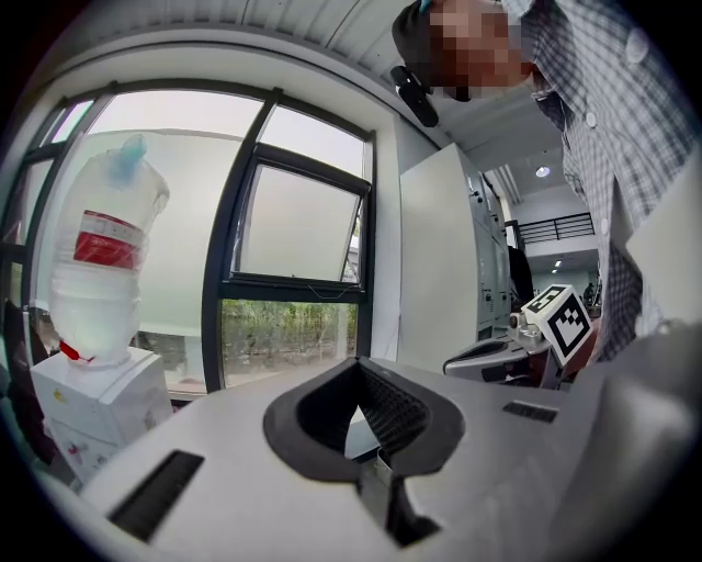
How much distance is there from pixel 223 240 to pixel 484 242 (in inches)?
47.71

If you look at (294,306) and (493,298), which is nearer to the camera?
(493,298)

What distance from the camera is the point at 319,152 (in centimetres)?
104.4

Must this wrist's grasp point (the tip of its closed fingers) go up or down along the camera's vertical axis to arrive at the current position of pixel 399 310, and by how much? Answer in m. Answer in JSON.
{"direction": "down", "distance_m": 0.116}

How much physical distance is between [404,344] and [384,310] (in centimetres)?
23.9

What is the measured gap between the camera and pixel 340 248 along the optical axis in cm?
123.1

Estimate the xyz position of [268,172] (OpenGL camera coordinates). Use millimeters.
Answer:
(-548, 685, -884)

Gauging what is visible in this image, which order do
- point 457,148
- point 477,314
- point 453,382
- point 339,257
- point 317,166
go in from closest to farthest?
1. point 453,382
2. point 477,314
3. point 457,148
4. point 317,166
5. point 339,257

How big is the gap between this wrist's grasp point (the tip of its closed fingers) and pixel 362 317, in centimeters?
100.0

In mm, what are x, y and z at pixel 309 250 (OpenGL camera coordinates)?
(-299, 197, -1101)

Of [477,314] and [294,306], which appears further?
[294,306]

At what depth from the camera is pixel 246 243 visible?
90.0 centimetres

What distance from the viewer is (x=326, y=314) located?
1.089 metres

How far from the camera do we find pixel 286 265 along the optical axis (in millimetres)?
1027

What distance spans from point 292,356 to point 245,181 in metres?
1.058

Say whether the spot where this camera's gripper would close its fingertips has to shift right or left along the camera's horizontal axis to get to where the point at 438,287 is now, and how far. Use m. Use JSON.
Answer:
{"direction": "right", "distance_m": 0.378}

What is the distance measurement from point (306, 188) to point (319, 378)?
1.210 m

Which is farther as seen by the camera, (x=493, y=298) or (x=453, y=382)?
(x=493, y=298)

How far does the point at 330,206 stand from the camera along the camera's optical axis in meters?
1.133

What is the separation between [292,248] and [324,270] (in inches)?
10.73

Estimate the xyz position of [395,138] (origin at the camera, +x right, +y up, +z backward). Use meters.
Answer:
(0.318, 1.072, -1.013)

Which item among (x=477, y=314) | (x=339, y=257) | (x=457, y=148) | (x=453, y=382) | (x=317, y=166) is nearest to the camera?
(x=453, y=382)

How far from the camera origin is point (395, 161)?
3.290 ft

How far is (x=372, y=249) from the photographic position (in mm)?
1123

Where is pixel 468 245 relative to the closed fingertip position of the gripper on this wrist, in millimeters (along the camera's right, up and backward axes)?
(465, 193, -480)

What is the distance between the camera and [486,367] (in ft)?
0.482

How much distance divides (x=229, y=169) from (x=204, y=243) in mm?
409
